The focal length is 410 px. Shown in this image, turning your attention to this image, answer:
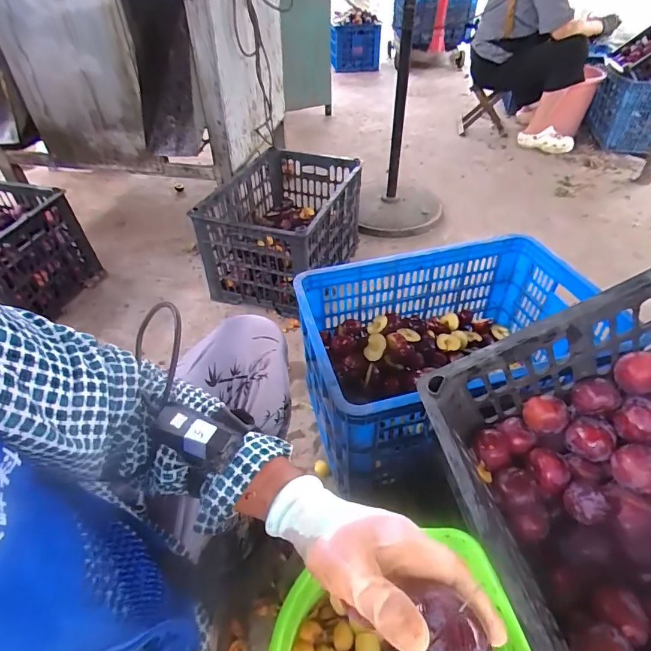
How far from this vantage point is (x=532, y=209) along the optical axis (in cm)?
169.0

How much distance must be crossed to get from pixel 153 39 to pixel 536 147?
5.672 ft

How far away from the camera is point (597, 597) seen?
0.424m

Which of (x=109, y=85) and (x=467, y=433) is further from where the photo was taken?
(x=109, y=85)

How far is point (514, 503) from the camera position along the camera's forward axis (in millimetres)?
462

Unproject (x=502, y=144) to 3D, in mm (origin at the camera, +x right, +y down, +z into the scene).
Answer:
(901, -926, 2099)

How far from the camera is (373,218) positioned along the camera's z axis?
1.530m

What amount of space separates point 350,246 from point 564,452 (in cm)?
105.3

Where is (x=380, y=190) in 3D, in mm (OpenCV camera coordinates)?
(218, -529, 1617)

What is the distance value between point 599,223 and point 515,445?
4.582 ft

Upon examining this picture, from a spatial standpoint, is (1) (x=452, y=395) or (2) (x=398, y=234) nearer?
(1) (x=452, y=395)

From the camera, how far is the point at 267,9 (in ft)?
3.572

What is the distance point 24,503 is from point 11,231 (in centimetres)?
105.8

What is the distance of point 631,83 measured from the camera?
5.676 feet

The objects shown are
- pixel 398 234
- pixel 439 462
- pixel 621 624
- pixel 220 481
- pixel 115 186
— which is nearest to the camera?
pixel 220 481

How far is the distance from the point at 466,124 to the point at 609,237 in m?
1.016

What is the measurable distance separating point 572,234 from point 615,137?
0.754 m

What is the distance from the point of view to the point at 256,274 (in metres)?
1.202

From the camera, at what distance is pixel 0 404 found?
0.710 feet

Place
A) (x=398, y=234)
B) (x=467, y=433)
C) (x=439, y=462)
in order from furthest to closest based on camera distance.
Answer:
1. (x=398, y=234)
2. (x=439, y=462)
3. (x=467, y=433)

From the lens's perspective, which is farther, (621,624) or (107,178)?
(107,178)

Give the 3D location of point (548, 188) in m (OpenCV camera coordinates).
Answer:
(0.948, -0.582, 1.746)

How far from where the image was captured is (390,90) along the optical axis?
2453mm
